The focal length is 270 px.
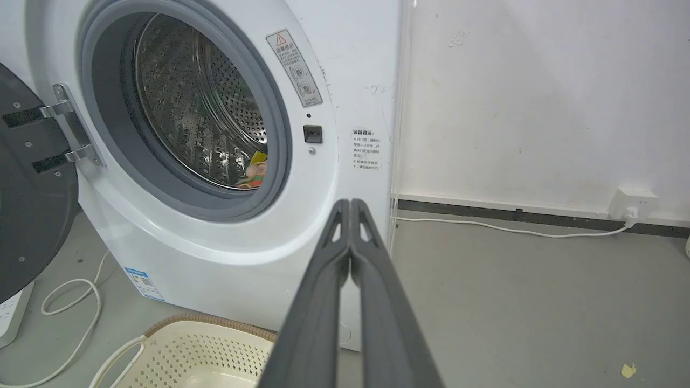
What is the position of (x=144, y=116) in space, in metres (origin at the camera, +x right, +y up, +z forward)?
(-0.362, 0.136, 0.470)

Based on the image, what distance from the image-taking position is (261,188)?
384 mm

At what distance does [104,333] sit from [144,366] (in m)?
0.292

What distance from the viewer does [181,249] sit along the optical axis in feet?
1.626

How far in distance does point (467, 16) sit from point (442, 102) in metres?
0.210

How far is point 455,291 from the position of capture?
2.196ft

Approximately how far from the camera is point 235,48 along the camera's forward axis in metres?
0.286

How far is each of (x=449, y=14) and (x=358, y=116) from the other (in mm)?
567

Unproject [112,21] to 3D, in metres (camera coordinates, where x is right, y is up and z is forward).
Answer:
(-0.284, 0.209, 0.310)

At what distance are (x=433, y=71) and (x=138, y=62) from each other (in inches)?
25.99

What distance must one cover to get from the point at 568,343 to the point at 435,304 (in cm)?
28.4

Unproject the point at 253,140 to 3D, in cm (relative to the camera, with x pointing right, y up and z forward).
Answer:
(-22.9, 12.7, 67.0)

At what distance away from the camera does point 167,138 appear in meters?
0.506

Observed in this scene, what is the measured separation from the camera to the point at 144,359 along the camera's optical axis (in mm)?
445

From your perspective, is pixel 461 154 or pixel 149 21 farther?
pixel 461 154

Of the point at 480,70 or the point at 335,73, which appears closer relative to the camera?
the point at 335,73

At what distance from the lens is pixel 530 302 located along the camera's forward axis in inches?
24.70

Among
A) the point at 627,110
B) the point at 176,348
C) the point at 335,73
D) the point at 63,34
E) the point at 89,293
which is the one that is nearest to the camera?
the point at 335,73

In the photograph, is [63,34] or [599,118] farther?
[599,118]

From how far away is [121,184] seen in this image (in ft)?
1.540

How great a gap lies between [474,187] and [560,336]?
17.43 inches

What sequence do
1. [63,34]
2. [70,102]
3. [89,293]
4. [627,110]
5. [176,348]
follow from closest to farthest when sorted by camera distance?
[63,34] < [70,102] < [176,348] < [627,110] < [89,293]

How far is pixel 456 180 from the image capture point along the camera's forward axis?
849 millimetres
